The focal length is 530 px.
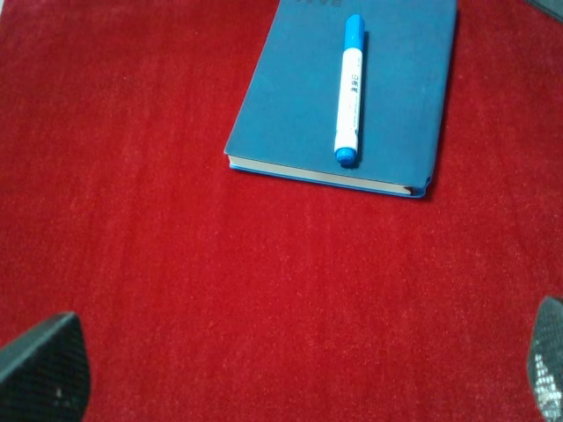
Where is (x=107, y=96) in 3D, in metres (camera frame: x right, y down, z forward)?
(-0.153, -0.099, 0.476)

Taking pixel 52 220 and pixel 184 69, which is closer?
pixel 52 220

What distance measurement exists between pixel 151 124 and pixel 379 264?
8.88 inches

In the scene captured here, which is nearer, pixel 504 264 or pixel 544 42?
pixel 504 264

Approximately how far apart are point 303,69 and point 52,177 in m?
0.22

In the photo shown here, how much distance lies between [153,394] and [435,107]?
0.29 metres

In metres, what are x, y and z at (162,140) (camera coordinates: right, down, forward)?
(-0.099, -0.057, 0.445)

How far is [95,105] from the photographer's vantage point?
0.47 meters

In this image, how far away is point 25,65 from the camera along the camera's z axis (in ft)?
1.66

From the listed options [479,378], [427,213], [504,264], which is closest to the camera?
[479,378]

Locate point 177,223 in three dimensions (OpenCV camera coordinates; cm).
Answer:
(-7.8, 1.2, 40.2)

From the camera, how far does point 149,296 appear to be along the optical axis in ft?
1.23

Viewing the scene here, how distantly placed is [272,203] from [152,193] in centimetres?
9.5

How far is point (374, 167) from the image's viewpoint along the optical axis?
15.42 inches

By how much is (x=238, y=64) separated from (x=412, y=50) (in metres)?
0.15

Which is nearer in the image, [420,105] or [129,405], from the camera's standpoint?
[129,405]

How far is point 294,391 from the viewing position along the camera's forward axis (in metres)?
0.33

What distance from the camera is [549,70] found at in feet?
1.45

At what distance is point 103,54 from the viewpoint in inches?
19.84

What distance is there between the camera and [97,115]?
465 millimetres

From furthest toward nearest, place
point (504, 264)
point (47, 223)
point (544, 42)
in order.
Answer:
point (544, 42) > point (47, 223) > point (504, 264)

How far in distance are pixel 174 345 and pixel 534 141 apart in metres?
0.30

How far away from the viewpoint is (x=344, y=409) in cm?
32.3
